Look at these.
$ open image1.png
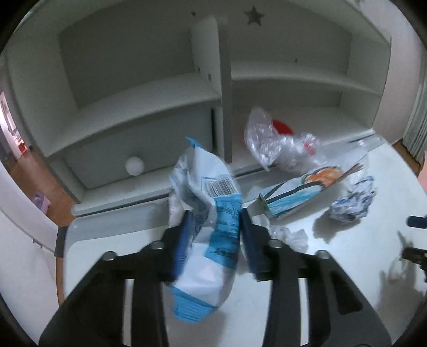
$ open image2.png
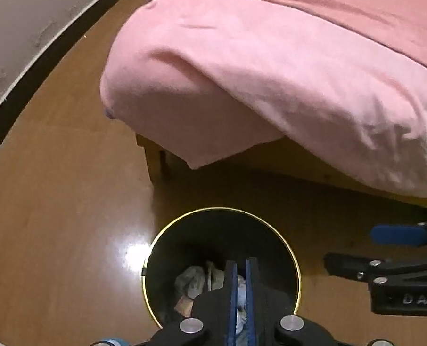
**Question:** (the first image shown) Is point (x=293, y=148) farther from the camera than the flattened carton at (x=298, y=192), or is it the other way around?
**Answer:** Point (x=293, y=148)

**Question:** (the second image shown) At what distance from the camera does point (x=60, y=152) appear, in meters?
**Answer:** Approx. 0.798m

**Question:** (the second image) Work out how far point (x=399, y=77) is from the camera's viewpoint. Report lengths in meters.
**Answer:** Approx. 0.436m

